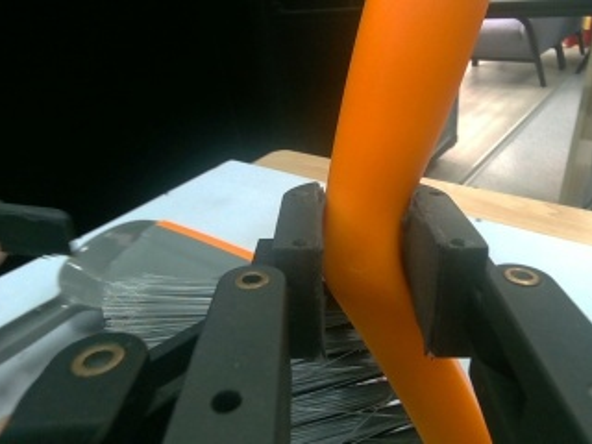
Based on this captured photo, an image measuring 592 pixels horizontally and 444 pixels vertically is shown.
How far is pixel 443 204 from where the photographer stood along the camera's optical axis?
0.092 meters

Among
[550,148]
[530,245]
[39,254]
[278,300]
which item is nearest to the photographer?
[278,300]

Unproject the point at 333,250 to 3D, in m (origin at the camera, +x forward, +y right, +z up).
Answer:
(0.094, 0.009, -0.007)

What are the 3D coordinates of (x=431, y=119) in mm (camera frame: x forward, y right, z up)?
(79, 28, 21)

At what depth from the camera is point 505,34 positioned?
3097 mm

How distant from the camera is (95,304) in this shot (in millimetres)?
380

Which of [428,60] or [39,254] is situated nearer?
[428,60]

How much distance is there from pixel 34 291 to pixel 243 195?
0.250 m

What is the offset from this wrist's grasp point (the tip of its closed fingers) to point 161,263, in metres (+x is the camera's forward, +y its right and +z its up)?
(0.321, -0.157, -0.037)

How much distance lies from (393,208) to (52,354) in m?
0.359

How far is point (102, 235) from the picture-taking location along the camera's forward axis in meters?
0.473

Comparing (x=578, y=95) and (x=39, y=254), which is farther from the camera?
(x=578, y=95)

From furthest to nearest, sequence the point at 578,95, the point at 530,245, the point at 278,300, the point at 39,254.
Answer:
the point at 578,95 > the point at 530,245 > the point at 39,254 > the point at 278,300

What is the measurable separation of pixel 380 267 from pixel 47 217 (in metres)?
0.185

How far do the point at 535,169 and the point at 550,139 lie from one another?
42.6 centimetres

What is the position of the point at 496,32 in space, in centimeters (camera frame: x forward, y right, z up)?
(314.0, 164.6, 155.8)

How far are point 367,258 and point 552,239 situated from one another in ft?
1.187

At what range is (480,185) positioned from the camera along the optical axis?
1.810m

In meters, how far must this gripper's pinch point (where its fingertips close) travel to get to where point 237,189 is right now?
0.460

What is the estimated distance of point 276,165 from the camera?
652mm

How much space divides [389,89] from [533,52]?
3.739 m

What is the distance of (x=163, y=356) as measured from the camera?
0.228ft

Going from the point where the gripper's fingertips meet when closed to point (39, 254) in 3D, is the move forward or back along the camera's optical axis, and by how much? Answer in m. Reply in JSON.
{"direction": "forward", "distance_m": 0.107}

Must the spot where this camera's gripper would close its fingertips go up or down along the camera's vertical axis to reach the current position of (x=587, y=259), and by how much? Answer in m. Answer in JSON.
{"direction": "down", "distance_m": 0.028}

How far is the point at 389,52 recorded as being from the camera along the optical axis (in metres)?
0.074

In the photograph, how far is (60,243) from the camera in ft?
0.706

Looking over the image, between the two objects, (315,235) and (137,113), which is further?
(137,113)
